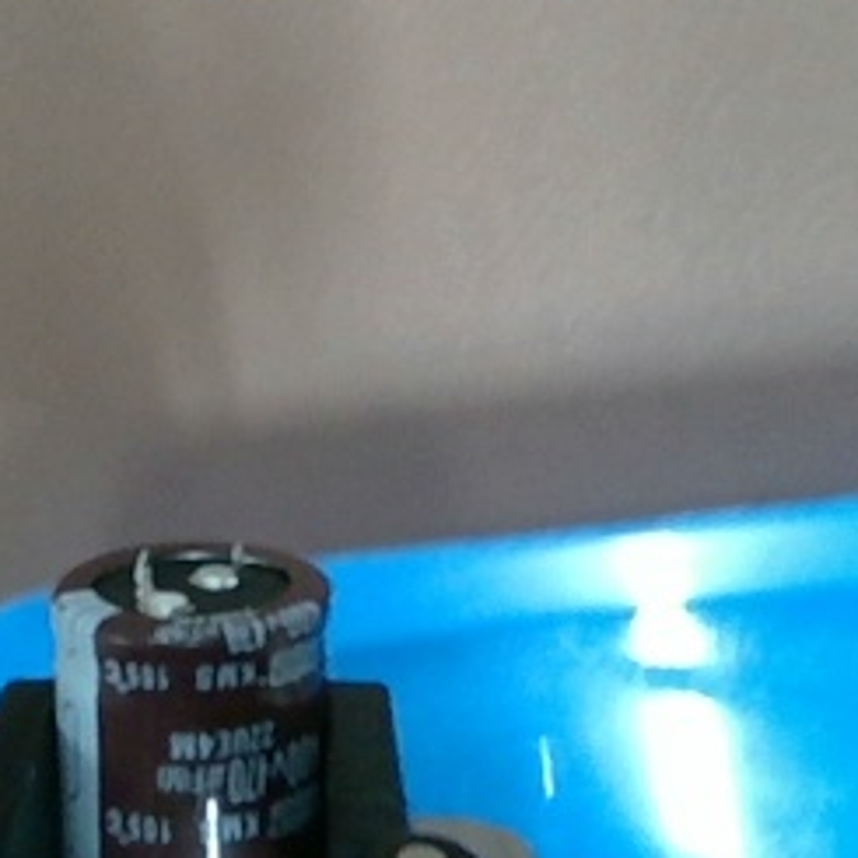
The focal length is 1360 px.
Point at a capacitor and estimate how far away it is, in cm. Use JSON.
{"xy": [190, 688], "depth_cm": 13.4}
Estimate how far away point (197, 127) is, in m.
0.215
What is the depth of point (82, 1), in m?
0.211
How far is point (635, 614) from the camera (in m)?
0.232
